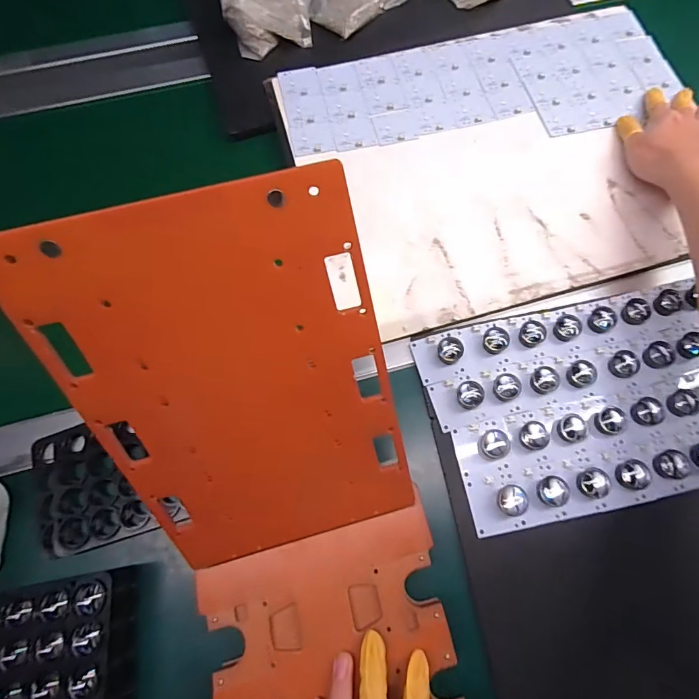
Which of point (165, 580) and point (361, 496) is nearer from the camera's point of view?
point (361, 496)

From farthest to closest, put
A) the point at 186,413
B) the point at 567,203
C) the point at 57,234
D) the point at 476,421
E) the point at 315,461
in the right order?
the point at 567,203 → the point at 476,421 → the point at 315,461 → the point at 186,413 → the point at 57,234

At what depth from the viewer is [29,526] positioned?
1.188ft

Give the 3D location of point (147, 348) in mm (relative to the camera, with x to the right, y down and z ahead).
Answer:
(-99, -1, 215)

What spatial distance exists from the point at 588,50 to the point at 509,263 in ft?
1.077

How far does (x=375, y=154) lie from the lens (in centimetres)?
45.7

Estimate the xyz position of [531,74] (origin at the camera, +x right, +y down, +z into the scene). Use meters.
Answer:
(0.223, -0.335, 0.475)

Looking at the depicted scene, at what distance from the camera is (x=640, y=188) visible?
406 mm

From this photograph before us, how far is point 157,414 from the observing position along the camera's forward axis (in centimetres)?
23.4

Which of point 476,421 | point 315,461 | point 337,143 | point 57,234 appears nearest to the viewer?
point 57,234

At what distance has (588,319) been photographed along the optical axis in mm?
367

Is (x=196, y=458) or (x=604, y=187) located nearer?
(x=196, y=458)

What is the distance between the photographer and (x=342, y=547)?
30.2 cm

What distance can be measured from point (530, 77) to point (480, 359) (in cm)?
36.9

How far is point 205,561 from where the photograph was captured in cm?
29.0

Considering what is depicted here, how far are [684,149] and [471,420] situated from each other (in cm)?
32.0

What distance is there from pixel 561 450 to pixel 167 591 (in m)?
0.343

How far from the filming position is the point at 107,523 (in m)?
0.350

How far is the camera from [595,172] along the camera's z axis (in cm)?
42.3

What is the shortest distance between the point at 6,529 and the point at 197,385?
10.36 inches

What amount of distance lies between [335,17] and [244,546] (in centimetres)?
61.7

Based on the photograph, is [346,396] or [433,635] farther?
[433,635]

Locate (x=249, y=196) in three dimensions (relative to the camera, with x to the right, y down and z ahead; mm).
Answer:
(-42, -67, 183)
